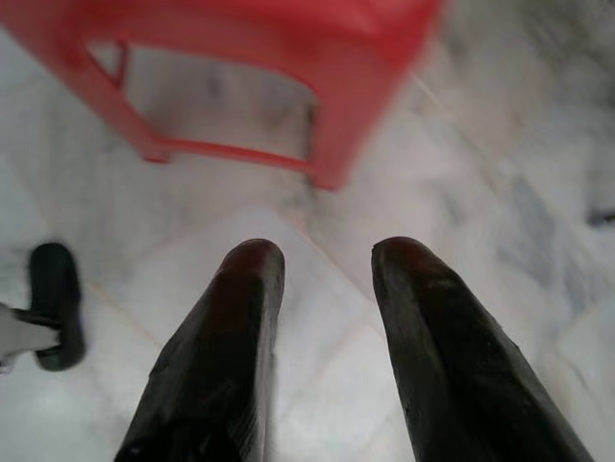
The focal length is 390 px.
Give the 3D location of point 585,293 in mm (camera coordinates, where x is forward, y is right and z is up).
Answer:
(690, 508, -117)

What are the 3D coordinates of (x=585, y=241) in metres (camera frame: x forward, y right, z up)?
(0.689, 0.507, -0.024)

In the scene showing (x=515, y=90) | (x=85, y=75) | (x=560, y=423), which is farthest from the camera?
(x=515, y=90)

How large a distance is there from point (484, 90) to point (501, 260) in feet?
1.023

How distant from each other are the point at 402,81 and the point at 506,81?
621 mm

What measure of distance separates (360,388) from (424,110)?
491mm

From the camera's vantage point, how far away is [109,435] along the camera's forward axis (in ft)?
2.080

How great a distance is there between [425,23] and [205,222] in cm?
49.5

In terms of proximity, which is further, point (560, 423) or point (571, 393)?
point (571, 393)

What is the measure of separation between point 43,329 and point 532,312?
0.782 metres

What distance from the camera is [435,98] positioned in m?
0.675

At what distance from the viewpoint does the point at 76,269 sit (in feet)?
2.027

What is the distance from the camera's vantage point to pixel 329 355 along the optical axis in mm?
652

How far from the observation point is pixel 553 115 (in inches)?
28.70

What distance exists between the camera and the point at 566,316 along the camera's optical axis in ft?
2.259

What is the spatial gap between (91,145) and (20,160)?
11.2 centimetres

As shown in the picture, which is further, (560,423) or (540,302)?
(540,302)

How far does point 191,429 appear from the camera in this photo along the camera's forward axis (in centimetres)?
7.9

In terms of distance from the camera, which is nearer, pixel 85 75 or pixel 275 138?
pixel 85 75

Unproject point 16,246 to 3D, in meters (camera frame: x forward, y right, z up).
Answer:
(0.612, -0.459, -0.030)

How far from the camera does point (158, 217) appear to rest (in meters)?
0.625

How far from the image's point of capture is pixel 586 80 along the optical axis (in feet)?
2.583

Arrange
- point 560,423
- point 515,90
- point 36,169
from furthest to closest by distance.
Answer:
point 515,90
point 36,169
point 560,423
